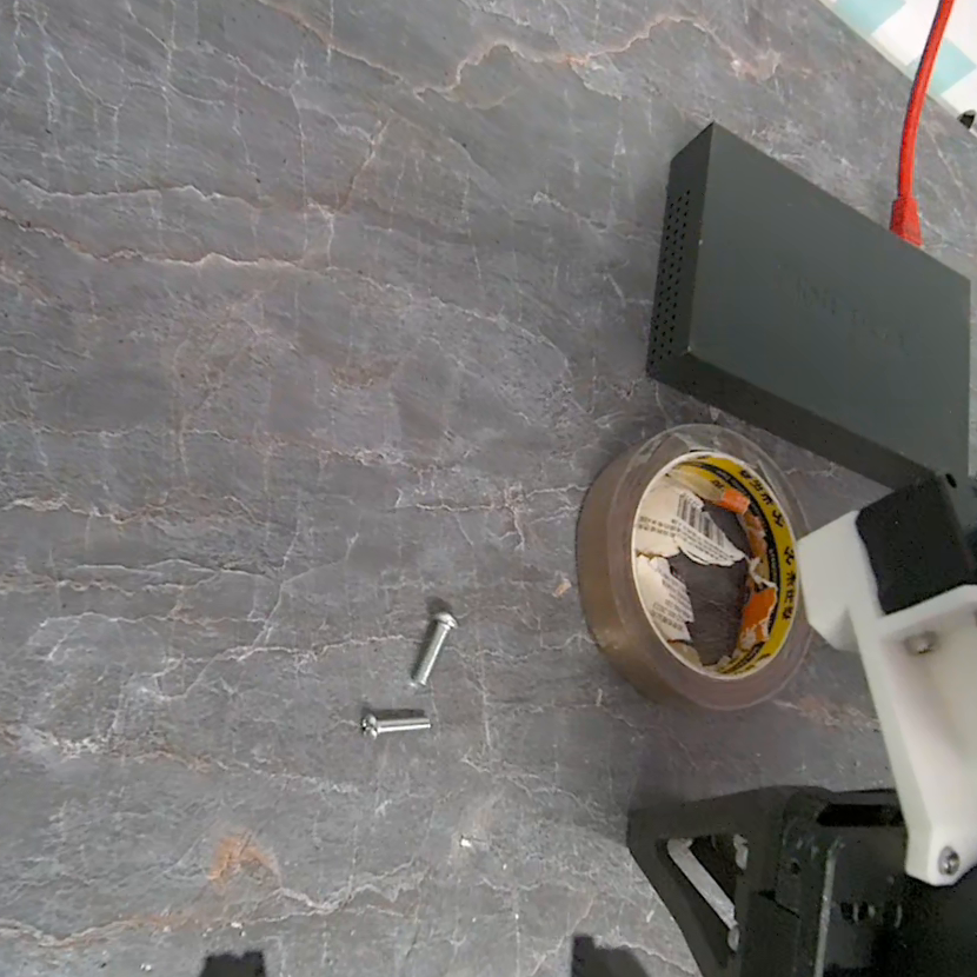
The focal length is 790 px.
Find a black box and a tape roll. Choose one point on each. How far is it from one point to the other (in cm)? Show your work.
Black box: at (809, 325), depth ≈ 32.5 cm
Tape roll: at (691, 452), depth ≈ 29.4 cm
Gap across the image ≈ 7.9 cm
Depth gap = 32.5 - 29.4 = 3.1 cm
Straight-line distance = sqrt(gap across the image^2 + depth gap^2) = sqrt(7.9^2 + 3.1^2) = 8.5 cm
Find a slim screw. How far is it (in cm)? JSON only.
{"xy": [439, 615], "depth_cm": 26.3}
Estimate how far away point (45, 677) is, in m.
0.217
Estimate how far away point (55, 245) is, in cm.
23.6
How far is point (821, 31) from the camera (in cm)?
40.2
